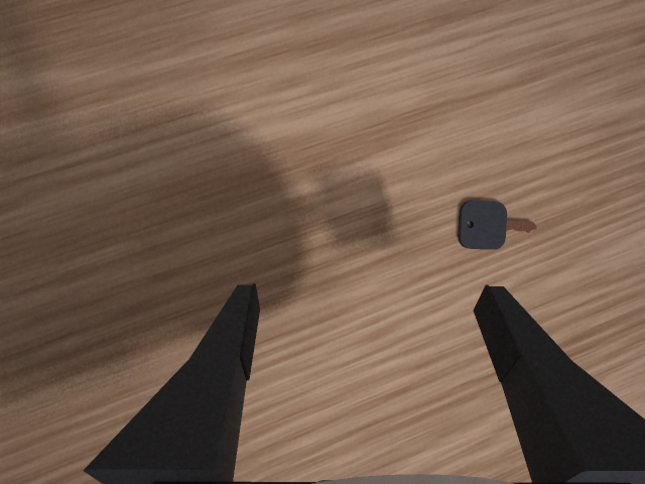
Query: fingertips—the key at <487, 225> distance?
Result: 9.9 cm
Query: Where's the surface at <31, 269> relative to the claw, left or right?
Result: Left
Query: L/R offset to the surface at <453, 383> from the tips?
Result: 5.6 cm to the right
Query: What's the forward offset of the surface at <453, 383> from the fingertips along the tool axis?
Result: 0.7 cm
Query: How far the fingers are from the surface at <370, 193>?
Result: 7.2 cm
Query: The surface at <31, 269> — how far ahead of the fingertips along the approach axis?
Result: 3.1 cm
